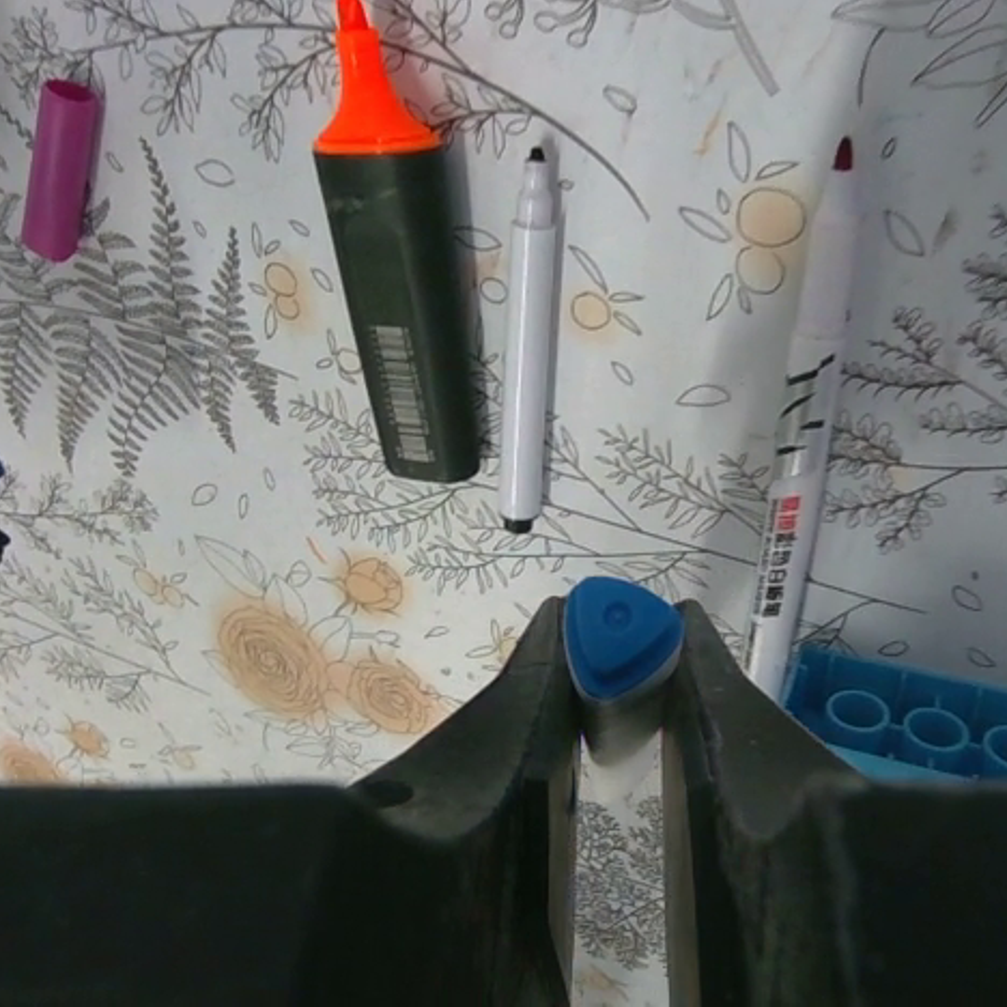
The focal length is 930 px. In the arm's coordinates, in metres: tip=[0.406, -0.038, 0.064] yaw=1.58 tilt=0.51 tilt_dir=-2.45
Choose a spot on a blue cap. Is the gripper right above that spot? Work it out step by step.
Blue cap: pixel (622, 625)
Going straight down, the gripper lands at: (720, 462)
Gap right in the image ≈ 0.009 m (as if seen from straight overhead; perspective puts the point's pixel left of the landing spot)
Gap up in the image ≈ 0.017 m (as if seen from straight overhead; perspective puts the point's pixel below the landing spot)
Image right, in the arm's axes = (cos(yaw), sin(yaw)) = (cos(1.58), sin(1.58)) = (-0.009, 1.000)
Image up, in the arm's axes = (-sin(yaw), cos(yaw)) = (-1.000, -0.009)
Move = gap right × image right + gap up × image up = 0.009 × (-0.009, 1.000) + 0.017 × (-1.000, -0.009) = (-0.017, 0.009) m
Target = tip + move = (0.406, -0.038) + (-0.017, 0.009) = (0.389, -0.029) m
Distance to move = √((-0.017)² + 0.009²) = 0.019 m
Lined up (within 0.02 m)? 0.019 < 0.02, so yes
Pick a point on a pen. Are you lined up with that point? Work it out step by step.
Pen: pixel (534, 227)
Going straight down, the gripper lands at: (720, 462)
Gap right in the image ≈ -0.038 m
Gap up in the image ≈ 0.048 m
Image right, in the arm's axes = (cos(yaw), sin(yaw)) = (cos(1.58), sin(1.58)) = (-0.009, 1.000)
Image up, in the arm's axes = (-sin(yaw), cos(yaw)) = (-1.000, -0.009)
Move = gap right × image right + gap up × image up = -0.038 × (-0.009, 1.000) + 0.048 × (-1.000, -0.009) = (-0.048, -0.038) m
Target = tip + move = (0.406, -0.038) + (-0.048, -0.038) = (0.358, -0.076) m
Distance to move = √((-0.048)² + (-0.038)²) = 0.061 m
Lined up (within 0.02 m)? 0.061 ≥ 0.02, so no
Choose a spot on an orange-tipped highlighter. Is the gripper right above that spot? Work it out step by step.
Orange-tipped highlighter: pixel (381, 168)
Going straight down, the gripper lands at: (720, 462)
Gap right in the image ≈ -0.063 m
Gap up in the image ≈ 0.060 m
Image right, in the arm's axes = (cos(yaw), sin(yaw)) = (cos(1.58), sin(1.58)) = (-0.009, 1.000)
Image up, in the arm's axes = (-sin(yaw), cos(yaw)) = (-1.000, -0.009)
Move = gap right × image right + gap up × image up = -0.063 × (-0.009, 1.000) + 0.060 × (-1.000, -0.009) = (-0.059, -0.064) m
Target = tip + move = (0.406, -0.038) + (-0.059, -0.064) = (0.347, -0.102) m
Distance to move = √((-0.059)² + (-0.064)²) = 0.087 m
Lined up (within 0.02 m)? 0.087 ≥ 0.02, so no
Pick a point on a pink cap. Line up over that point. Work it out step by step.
Pink cap: pixel (65, 104)
Going straight down, the gripper lands at: (720, 462)
Gap right in the image ≈ -0.150 m
Gap up in the image ≈ 0.069 m
Image right, in the arm's axes = (cos(yaw), sin(yaw)) = (cos(1.58), sin(1.58)) = (-0.009, 1.000)
Image up, in the arm's axes = (-sin(yaw), cos(yaw)) = (-1.000, -0.009)
Move = gap right × image right + gap up × image up = -0.150 × (-0.009, 1.000) + 0.069 × (-1.000, -0.009) = (-0.068, -0.151) m
Target = tip + move = (0.406, -0.038) + (-0.068, -0.151) = (0.338, -0.189) m
Distance to move = √((-0.068)² + (-0.151)²) = 0.166 m
Already lined up (within 0.02 m)? 0.166 ≥ 0.02, so no
